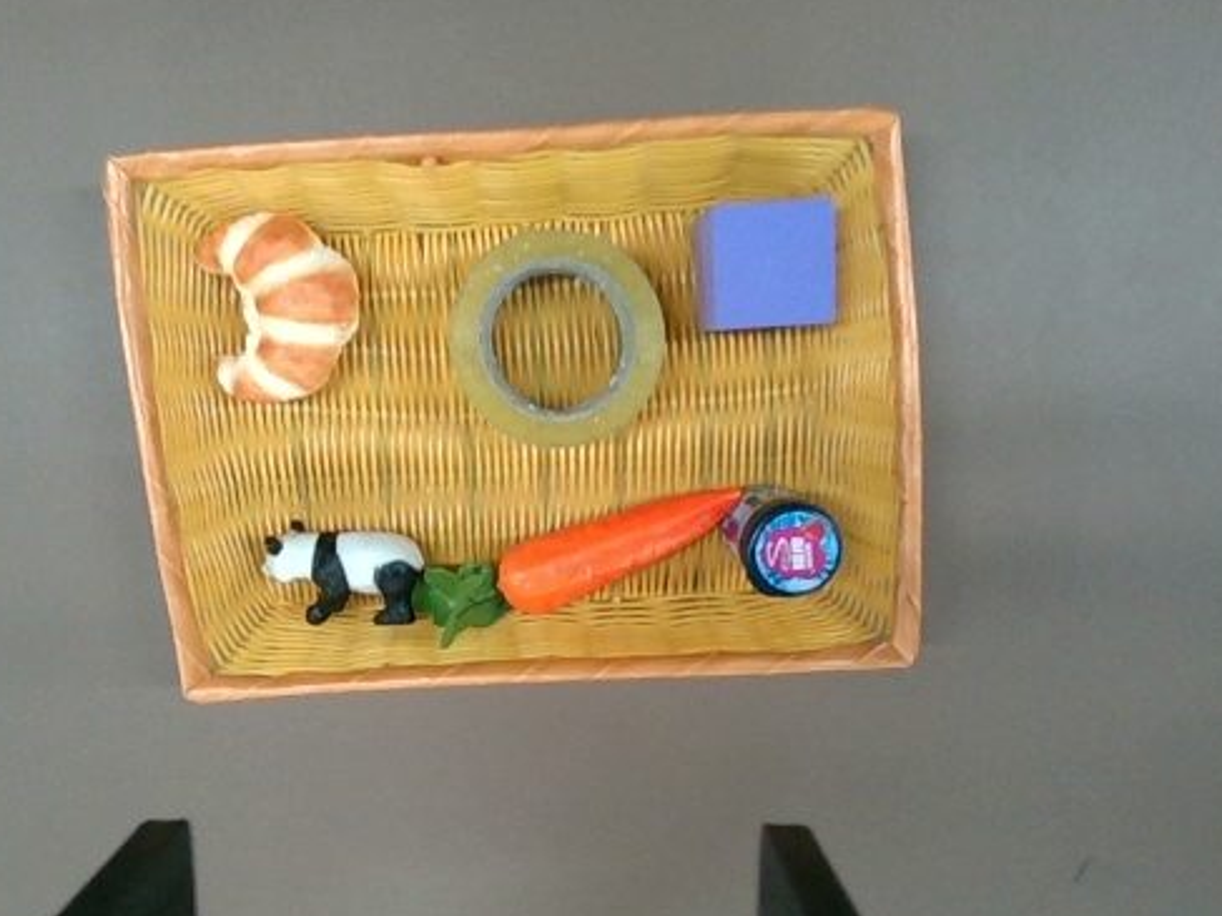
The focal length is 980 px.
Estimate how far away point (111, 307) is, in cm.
55.0
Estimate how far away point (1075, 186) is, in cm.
53.3
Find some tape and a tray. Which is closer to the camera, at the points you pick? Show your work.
Tape: pixel (548, 252), depth ≈ 49.0 cm
Tray: pixel (811, 410), depth ≈ 54.4 cm
Comparison: 49.0 < 54.4
Answer: tape
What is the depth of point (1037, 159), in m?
0.531
